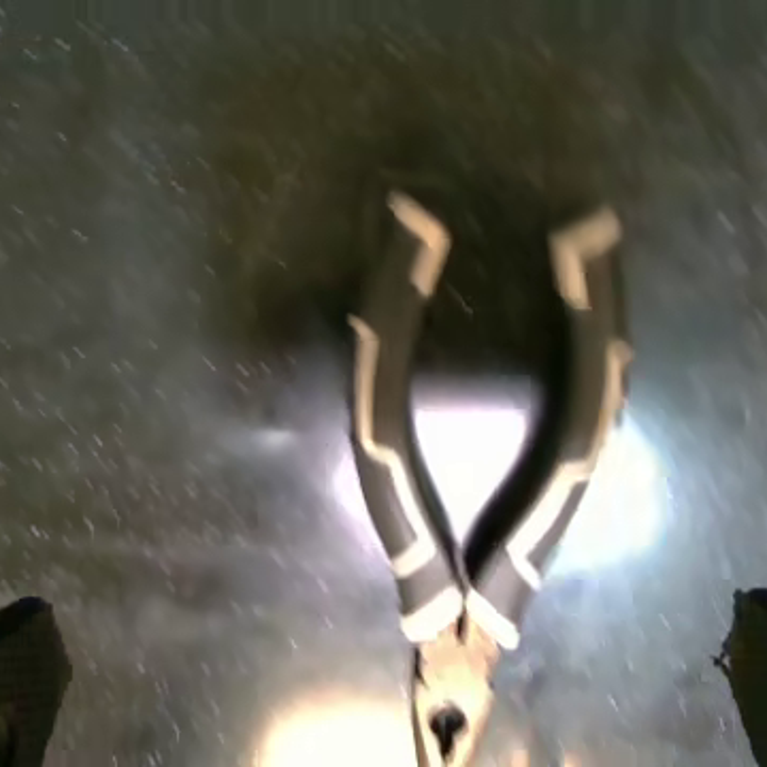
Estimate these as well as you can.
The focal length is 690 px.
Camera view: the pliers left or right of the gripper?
My answer: right.
